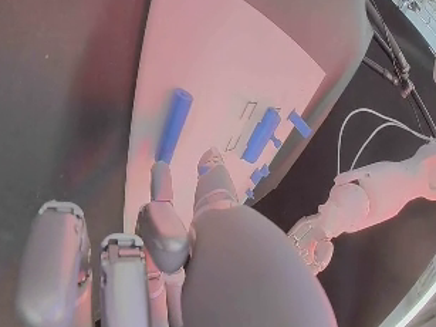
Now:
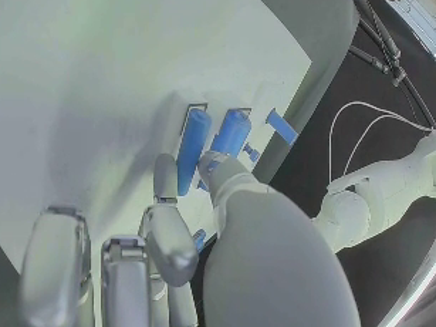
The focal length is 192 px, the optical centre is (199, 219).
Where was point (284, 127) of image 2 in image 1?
[302, 125]
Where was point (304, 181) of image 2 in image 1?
[316, 176]
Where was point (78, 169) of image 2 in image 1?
[185, 128]
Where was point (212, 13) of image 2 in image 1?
[265, 49]
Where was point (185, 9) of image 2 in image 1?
[253, 47]
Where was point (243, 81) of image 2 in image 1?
[276, 88]
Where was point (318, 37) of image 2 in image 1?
[332, 54]
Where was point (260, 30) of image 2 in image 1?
[290, 56]
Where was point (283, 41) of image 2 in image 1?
[304, 61]
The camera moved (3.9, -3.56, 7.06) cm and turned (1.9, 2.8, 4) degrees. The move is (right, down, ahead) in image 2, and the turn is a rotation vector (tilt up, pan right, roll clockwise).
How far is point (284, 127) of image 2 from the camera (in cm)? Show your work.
Match in image 1: (302, 125)
Lens distortion: too large to triangulate
Depth ≈ 21.6 cm
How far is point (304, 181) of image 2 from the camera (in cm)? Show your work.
Match in image 1: (316, 176)
Lens distortion: too large to triangulate
Depth ≈ 69.5 cm
